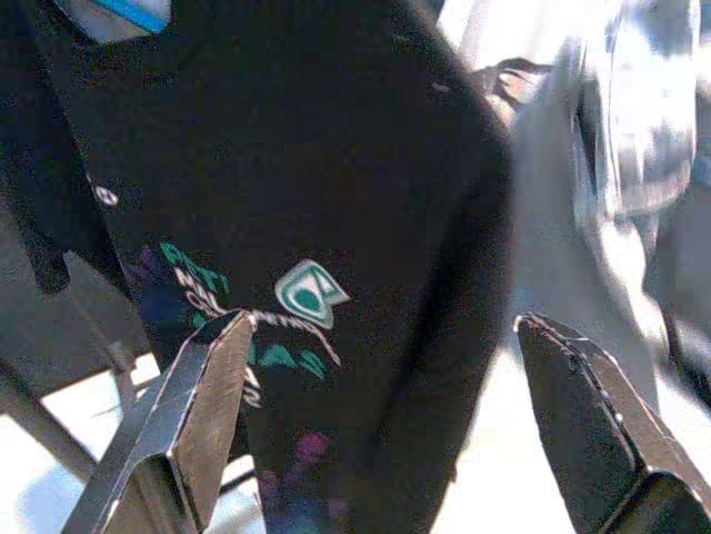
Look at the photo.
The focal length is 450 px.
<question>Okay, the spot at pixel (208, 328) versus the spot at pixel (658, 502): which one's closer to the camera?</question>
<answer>spot at pixel (658, 502)</answer>
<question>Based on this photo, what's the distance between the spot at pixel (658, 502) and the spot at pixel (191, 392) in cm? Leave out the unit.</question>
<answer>7.5</answer>
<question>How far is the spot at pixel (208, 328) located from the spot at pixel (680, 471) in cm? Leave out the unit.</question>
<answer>8.5</answer>
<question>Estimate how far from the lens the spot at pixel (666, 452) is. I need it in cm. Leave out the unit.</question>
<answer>6.7</answer>
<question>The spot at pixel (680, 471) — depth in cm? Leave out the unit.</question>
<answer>6.4</answer>
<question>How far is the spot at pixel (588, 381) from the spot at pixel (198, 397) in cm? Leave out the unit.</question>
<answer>6.8</answer>
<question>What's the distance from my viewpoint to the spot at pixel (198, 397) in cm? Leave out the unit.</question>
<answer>7.6</answer>
